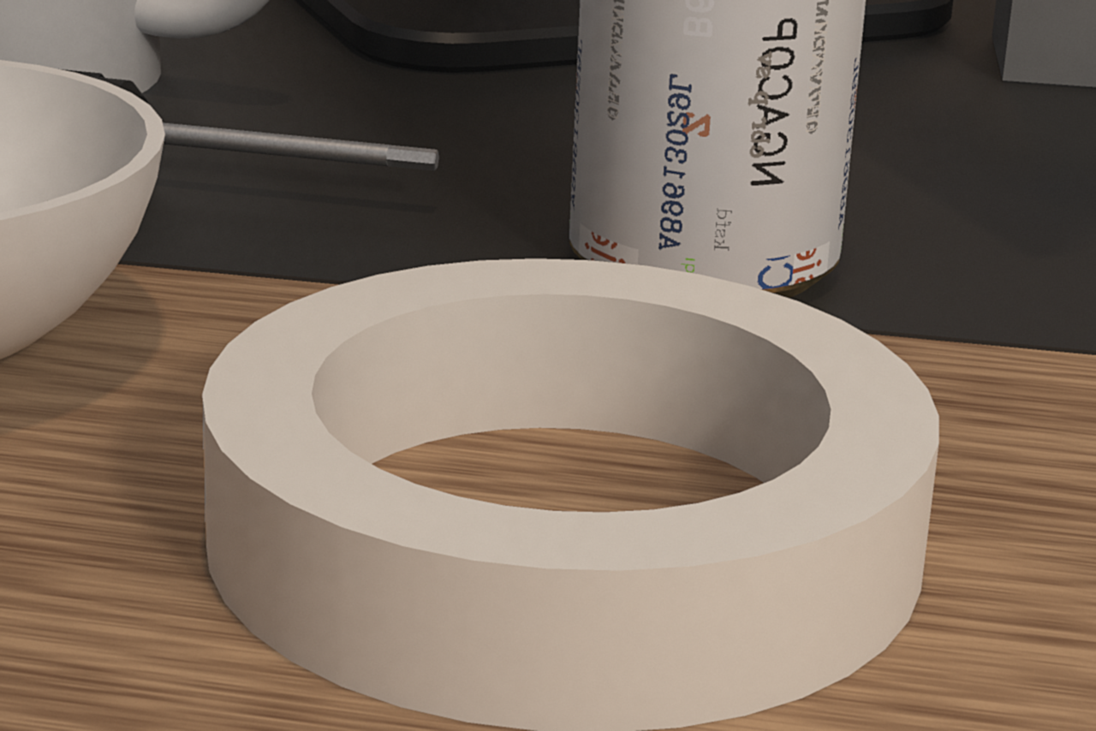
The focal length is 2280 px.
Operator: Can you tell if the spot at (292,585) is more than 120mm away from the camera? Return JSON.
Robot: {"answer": true}
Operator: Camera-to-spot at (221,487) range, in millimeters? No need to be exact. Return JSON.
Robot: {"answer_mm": 316}
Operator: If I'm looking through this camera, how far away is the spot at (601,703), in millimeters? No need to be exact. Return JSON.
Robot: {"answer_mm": 294}
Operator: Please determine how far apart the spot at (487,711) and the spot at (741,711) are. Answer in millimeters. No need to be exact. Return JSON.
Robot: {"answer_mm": 34}
